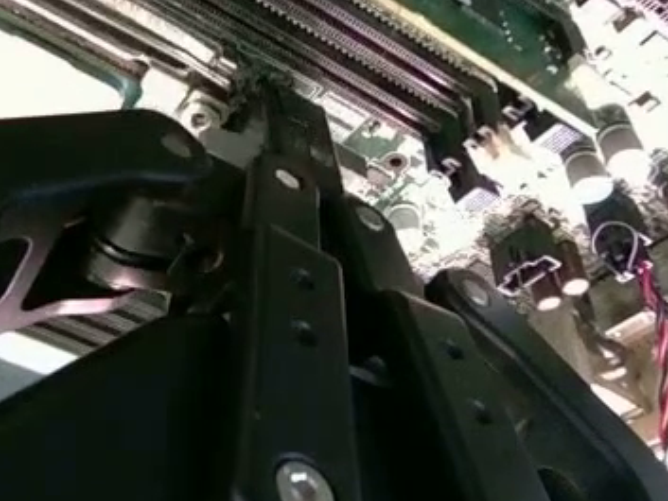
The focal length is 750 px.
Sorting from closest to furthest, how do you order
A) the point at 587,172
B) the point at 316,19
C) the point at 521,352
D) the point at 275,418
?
the point at 275,418 < the point at 521,352 < the point at 316,19 < the point at 587,172

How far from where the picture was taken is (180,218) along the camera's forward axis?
0.110 metres

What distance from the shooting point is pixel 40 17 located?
13.5 cm

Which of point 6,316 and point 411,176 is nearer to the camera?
point 6,316

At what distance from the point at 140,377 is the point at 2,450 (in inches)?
0.70

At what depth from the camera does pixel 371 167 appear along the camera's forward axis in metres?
0.174

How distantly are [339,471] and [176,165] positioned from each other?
54 millimetres

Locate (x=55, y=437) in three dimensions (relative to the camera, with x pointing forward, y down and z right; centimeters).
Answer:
(6.6, 1.7, -2.5)

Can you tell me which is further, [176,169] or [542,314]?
[542,314]

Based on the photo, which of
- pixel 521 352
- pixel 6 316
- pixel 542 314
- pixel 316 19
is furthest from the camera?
pixel 542 314

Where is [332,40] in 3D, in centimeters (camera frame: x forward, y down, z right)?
(14.6, -4.1, 0.0)

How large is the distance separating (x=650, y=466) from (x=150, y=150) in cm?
7.9

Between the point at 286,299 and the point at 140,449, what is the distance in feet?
0.086

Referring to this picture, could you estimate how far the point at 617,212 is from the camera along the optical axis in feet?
0.582

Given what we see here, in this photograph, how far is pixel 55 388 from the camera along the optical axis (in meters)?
0.070

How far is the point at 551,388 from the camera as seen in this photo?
0.369 ft

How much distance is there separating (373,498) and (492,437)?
0.050 ft

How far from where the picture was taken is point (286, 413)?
74 mm

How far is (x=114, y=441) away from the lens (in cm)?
6.9

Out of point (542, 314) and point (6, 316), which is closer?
point (6, 316)

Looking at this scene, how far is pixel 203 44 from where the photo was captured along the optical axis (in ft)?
0.473

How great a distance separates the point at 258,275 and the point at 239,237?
14 mm

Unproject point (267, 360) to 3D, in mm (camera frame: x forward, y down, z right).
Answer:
(79, 11, -7)
